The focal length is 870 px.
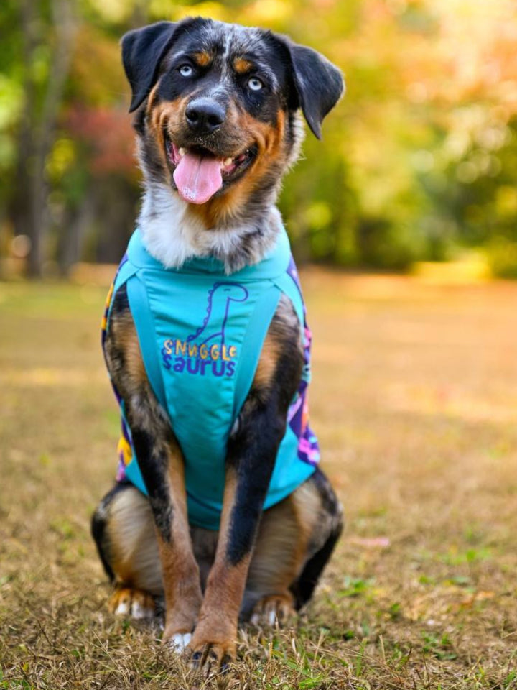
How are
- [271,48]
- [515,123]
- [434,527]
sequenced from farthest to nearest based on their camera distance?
[515,123] → [434,527] → [271,48]

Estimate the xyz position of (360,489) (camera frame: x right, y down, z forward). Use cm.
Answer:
(63, 89, 539)

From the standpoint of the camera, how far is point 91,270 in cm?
2958

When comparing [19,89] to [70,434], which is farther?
[19,89]

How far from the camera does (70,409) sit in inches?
282

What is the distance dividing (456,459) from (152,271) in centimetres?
352

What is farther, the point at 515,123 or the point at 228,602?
the point at 515,123

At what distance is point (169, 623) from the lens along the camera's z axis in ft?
10.4

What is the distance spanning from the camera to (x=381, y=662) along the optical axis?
285cm

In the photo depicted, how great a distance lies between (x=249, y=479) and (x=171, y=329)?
24.2 inches

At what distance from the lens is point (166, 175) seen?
11.4 feet

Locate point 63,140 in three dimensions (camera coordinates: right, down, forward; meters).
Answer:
(-6.00, -6.29, 26.75)

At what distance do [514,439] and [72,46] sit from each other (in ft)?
55.7

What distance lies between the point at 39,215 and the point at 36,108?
381 cm

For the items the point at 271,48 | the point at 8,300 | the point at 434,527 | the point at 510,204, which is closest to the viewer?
the point at 271,48

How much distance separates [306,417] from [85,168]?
2262cm

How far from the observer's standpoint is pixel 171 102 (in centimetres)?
336

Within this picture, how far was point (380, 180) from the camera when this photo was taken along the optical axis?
30.6 m

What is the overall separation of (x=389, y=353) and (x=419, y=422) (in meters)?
4.62

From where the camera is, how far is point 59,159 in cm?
2775

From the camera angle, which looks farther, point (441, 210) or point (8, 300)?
point (441, 210)

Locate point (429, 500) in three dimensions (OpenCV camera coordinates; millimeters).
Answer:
(1020, 930, 5195)

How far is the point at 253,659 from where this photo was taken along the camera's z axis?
2.96m
